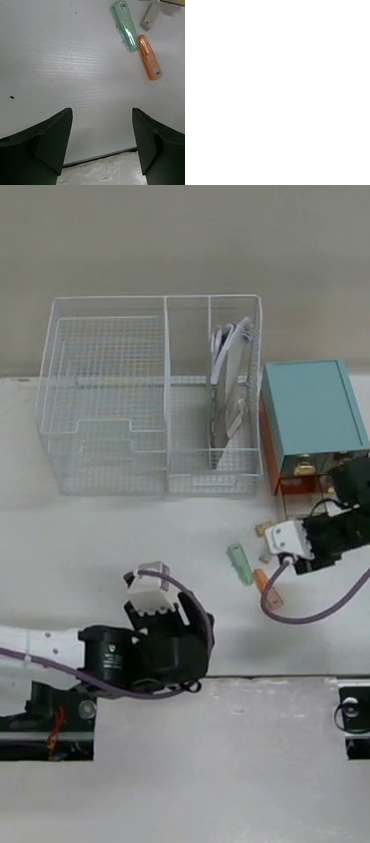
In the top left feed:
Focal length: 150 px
1. Test item: indicate whether the green tube at 125,26 is located left or right of the gripper.
a) right b) left
a) right
2. If we only count the gripper's forward direction, how far is the green tube at 125,26 from the fingertips?
a) 6.5 in b) 3.3 in c) 12.7 in d) 24.8 in
a) 6.5 in
